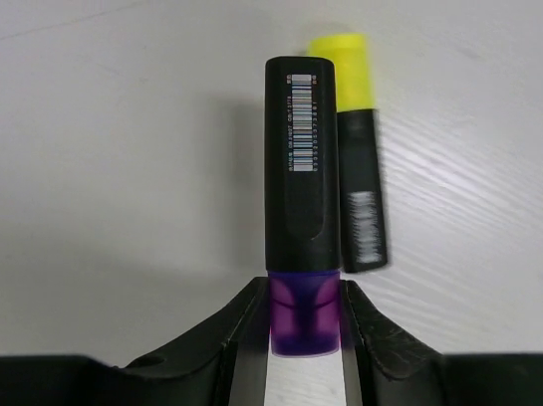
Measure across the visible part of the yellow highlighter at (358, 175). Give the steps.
True size ≈ 10.5 cm
Edges: (335, 34), (374, 269)
Apparent size = √((374 − 335)² + (269 − 34)²) = 238 px
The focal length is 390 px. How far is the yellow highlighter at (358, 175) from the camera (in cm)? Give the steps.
Distance = focal length × true size / apparent size = 390 × 10.5 / 238 = 17.2 cm
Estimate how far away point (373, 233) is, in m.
0.179
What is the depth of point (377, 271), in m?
0.194
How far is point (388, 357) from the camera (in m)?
0.074
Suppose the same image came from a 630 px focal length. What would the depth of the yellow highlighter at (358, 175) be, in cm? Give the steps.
Distance = focal length × true size / apparent size = 630 × 10.5 / 238 = 27.8 cm
